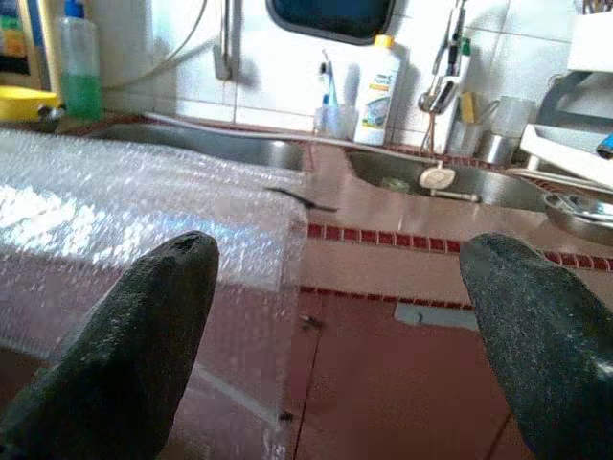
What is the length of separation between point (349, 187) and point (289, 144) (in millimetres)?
310

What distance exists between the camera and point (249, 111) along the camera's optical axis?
3.031ft

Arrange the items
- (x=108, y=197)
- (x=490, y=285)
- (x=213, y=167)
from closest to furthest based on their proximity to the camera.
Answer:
(x=490, y=285) < (x=108, y=197) < (x=213, y=167)

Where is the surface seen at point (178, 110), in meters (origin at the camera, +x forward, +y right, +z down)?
(0.914, -0.305, -0.271)

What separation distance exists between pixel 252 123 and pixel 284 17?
0.799 ft

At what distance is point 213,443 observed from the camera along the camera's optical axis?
589mm

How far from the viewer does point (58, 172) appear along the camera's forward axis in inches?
16.67

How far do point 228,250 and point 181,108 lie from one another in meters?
0.639

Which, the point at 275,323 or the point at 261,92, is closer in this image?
the point at 275,323

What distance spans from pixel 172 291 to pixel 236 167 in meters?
0.455

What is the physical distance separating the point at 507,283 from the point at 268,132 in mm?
829

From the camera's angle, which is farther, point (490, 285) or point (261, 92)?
point (261, 92)

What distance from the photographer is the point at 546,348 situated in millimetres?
67

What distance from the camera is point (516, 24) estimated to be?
0.868 metres

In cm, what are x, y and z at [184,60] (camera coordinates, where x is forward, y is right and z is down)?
(87.2, -27.8, -37.3)

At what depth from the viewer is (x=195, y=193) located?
0.423 meters

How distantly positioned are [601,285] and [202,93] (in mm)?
839

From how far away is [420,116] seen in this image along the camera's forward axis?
94.4 cm

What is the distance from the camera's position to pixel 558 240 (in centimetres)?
48.9

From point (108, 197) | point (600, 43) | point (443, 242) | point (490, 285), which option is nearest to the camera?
point (490, 285)

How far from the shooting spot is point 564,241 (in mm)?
488

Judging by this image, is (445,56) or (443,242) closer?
(443,242)

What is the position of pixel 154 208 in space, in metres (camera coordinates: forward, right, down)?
(0.396, -0.157, -0.016)
